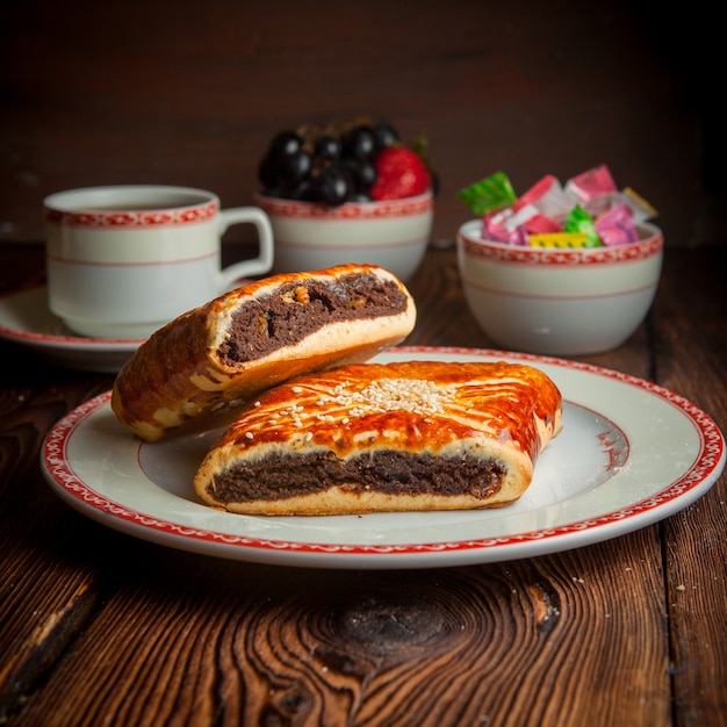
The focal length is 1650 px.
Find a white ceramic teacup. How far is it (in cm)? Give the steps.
Location: (142, 254)
Edges: (47, 268), (272, 236)
Span in the image = √((272 − 47)² + (268 − 236)²) = 227 px
Real span ≈ 10.3 cm
Depth = focal length × real span ÷ span in the image = 1650 × 10.3 ÷ 227 = 74.9 cm
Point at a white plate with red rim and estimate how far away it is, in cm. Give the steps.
Location: (558, 510)
Edges: (65, 501), (720, 463)
Span in the image = √((720 − 65)² + (501 − 463)²) = 656 px
Real span ≈ 22.1 cm
Depth = focal length × real span ÷ span in the image = 1650 × 22.1 ÷ 656 = 55.6 cm
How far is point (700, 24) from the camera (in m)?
0.965
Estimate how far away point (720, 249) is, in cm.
101.3
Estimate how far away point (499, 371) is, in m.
0.615
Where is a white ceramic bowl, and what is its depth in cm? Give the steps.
Location: (559, 292)
Edges: (463, 287), (654, 294)
Span in the image = √((654 − 463)² + (294 − 287)²) = 191 px
Real span ≈ 8.8 cm
Depth = focal length × real span ÷ span in the image = 1650 × 8.8 ÷ 191 = 76.0 cm
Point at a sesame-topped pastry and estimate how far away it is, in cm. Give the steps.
Location: (386, 441)
Edges: (201, 466), (560, 417)
Span in the image = √((560 − 201)² + (466 − 417)²) = 362 px
Real span ≈ 12.3 cm
Depth = focal length × real span ÷ span in the image = 1650 × 12.3 ÷ 362 = 56.1 cm
